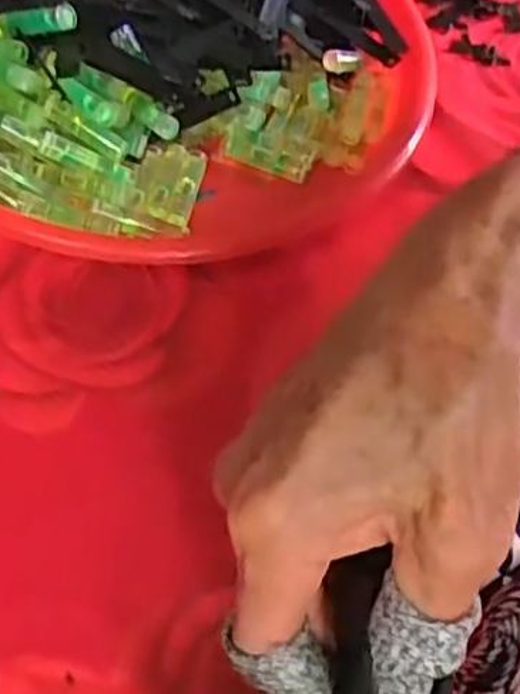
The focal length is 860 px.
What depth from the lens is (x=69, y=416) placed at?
12.34 inches

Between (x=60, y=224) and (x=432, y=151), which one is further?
(x=432, y=151)

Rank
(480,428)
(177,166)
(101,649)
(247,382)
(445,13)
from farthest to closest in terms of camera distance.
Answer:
(445,13) → (177,166) → (247,382) → (101,649) → (480,428)

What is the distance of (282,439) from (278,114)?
22.0 centimetres

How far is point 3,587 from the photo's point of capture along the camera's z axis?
0.28 meters

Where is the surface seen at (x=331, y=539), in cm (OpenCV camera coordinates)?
(1.6, 4.5, 20.0)

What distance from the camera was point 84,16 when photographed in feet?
1.17

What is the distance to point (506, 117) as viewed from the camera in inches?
16.30

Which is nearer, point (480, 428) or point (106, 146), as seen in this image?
point (480, 428)

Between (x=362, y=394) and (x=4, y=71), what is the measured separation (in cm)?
23.2

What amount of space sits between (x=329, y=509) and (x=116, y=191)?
0.19 m

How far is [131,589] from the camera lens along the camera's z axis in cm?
28.2

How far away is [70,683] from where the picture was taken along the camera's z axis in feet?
0.87

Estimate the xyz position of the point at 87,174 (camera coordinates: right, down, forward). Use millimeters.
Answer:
(-70, -70, 344)

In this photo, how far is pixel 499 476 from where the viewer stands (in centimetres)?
19.4

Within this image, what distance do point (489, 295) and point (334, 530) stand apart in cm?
6.5

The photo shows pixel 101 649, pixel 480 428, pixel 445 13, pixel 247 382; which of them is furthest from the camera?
pixel 445 13

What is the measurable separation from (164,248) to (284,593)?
0.504ft

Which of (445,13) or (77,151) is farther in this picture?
(445,13)

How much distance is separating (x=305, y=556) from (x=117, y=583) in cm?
10.3

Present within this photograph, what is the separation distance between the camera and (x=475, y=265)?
198 millimetres

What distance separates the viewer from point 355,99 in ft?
1.29

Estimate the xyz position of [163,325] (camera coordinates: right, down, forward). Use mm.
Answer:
(-38, -8, 332)
